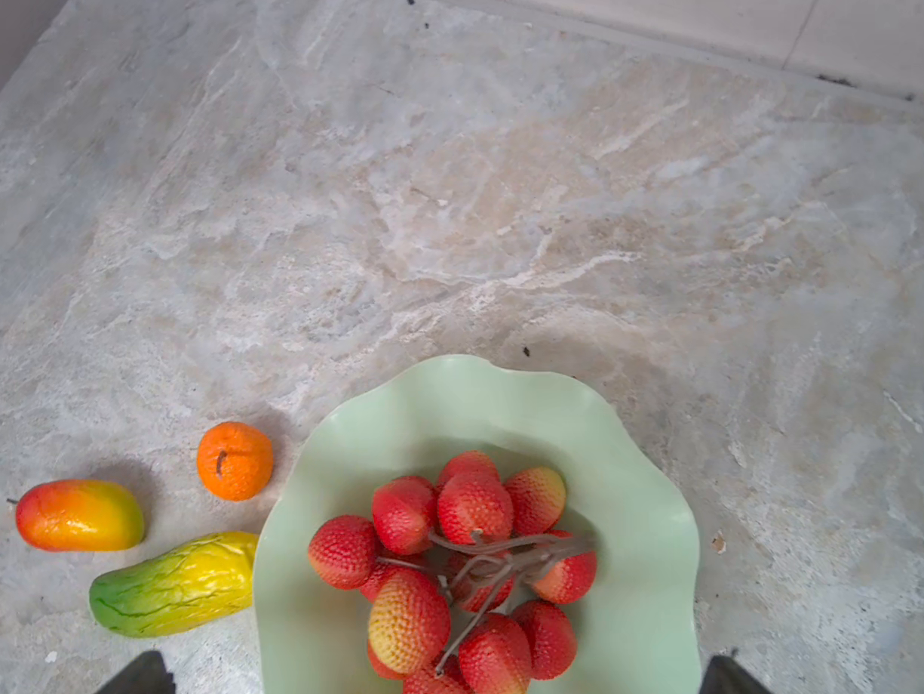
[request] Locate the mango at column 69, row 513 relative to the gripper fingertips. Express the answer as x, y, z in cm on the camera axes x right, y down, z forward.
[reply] [-24.0, 2.2, 23.8]
